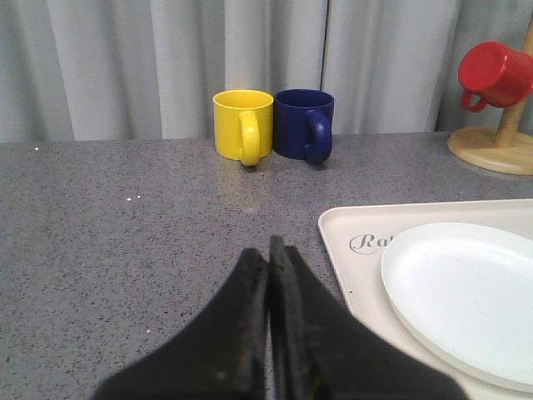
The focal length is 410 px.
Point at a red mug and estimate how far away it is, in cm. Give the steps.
Pixel: (495, 72)
Opposite edges: (493, 41), (499, 107)
Apparent size = √((499 − 493)² + (107 − 41)²) = 66 px
Physical size ≈ 8.6 cm
Distance from the camera = focal length × physical size / apparent size = 410 × 8.6 / 66 = 53.4 cm
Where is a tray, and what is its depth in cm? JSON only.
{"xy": [356, 233], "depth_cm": 44.2}
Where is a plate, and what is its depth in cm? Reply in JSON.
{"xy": [458, 279], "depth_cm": 38.0}
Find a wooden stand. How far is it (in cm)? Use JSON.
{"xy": [502, 149], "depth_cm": 61.2}
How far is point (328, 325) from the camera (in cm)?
7.6
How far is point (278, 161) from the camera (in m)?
0.60
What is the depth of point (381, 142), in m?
0.66
